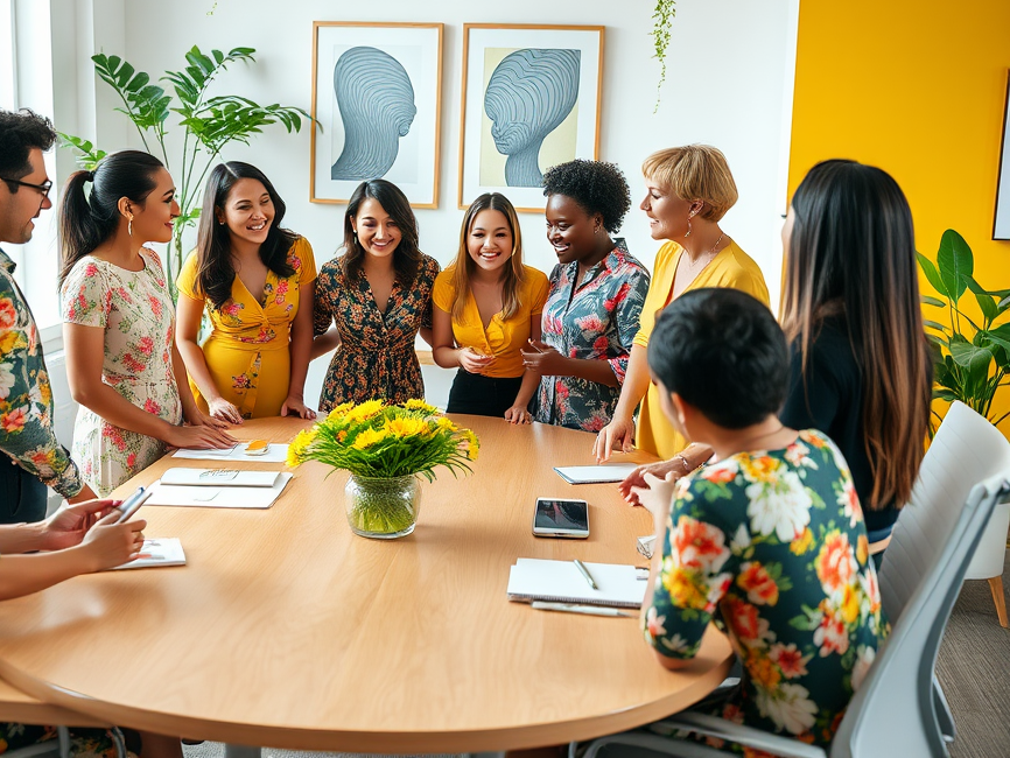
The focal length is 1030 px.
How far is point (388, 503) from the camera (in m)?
2.08
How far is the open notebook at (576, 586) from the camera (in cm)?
185.3
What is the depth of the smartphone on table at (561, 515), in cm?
218.9
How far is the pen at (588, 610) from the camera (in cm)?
176.1
